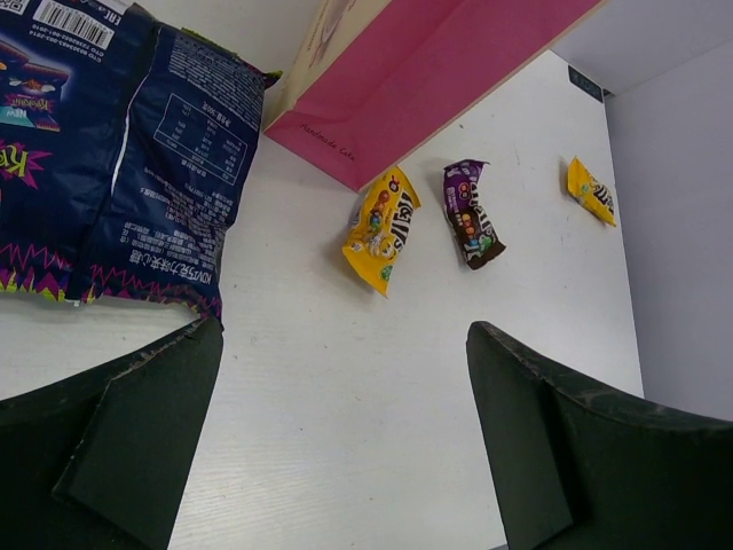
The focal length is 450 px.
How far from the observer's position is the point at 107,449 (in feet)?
0.279

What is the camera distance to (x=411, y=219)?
0.481 m

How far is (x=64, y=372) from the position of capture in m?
0.283

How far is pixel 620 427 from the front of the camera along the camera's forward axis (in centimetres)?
6.3

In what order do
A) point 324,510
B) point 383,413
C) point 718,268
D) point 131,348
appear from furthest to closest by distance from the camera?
point 718,268 > point 383,413 > point 324,510 > point 131,348

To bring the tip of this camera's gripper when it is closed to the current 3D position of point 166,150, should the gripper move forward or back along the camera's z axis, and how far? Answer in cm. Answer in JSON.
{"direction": "forward", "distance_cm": 13.9}

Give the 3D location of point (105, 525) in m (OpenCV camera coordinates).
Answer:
(-0.048, 0.047, 0.085)

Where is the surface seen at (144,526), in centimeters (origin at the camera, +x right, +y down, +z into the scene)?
(-4.8, 5.5, 10.0)

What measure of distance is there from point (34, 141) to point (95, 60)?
2.44 inches

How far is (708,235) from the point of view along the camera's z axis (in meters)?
0.698

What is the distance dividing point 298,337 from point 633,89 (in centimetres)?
81.3

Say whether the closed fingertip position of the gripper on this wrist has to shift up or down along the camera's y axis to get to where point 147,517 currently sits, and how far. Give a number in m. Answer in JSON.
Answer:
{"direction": "down", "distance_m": 0.037}

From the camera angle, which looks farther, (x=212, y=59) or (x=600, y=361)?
(x=600, y=361)

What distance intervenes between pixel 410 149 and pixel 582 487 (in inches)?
12.95

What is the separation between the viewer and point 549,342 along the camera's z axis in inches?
22.91

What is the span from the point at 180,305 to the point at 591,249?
61.0 cm

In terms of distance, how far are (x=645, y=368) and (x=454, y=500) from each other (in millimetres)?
491

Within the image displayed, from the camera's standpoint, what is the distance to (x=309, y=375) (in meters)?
0.381

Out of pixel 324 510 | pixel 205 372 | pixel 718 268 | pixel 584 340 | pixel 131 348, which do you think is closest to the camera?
pixel 205 372

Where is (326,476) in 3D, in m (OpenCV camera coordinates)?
(-0.026, 0.164, 0.373)

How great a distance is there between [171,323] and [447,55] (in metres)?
0.264

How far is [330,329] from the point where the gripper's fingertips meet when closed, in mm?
253

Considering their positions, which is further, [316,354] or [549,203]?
[549,203]

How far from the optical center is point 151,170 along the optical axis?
27.6cm

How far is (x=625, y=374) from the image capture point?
0.681m

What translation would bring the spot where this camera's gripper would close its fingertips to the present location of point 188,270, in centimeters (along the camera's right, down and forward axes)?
(-10.4, -2.2, 14.1)

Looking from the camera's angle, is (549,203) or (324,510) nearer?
(324,510)
